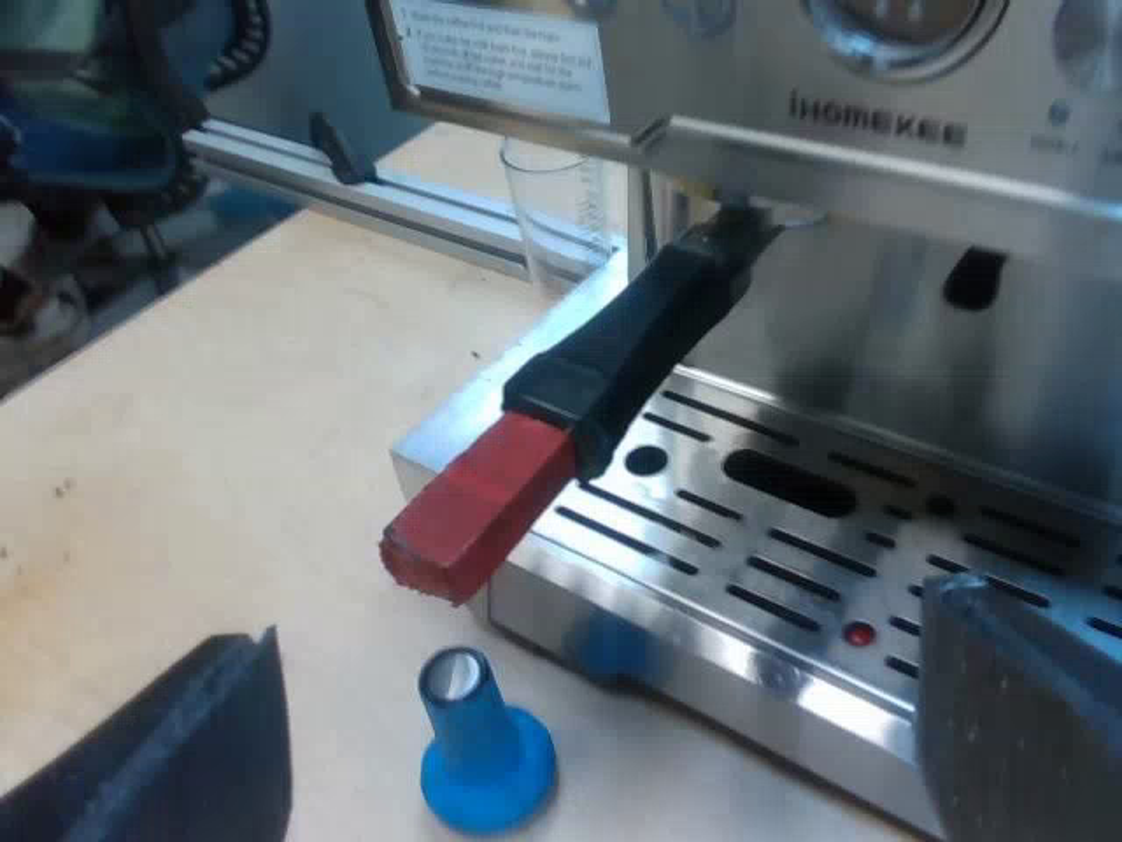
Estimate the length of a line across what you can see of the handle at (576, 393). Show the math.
True size ~ 2.9 cm
Edges: (533, 358), (624, 432)
Apparent size = sqrt((624 - 533)**2 + (432 - 358)**2) = 117 px
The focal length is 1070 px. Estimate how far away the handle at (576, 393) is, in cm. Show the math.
Distance from the camera = focal length * true size / apparent size = 1070 * 2.9 / 117 = 26.5 cm
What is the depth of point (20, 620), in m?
0.50
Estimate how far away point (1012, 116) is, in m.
0.21
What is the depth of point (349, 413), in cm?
57.7
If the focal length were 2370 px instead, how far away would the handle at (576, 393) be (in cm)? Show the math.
Distance from the camera = focal length * true size / apparent size = 2370 * 2.9 / 117 = 58.7 cm
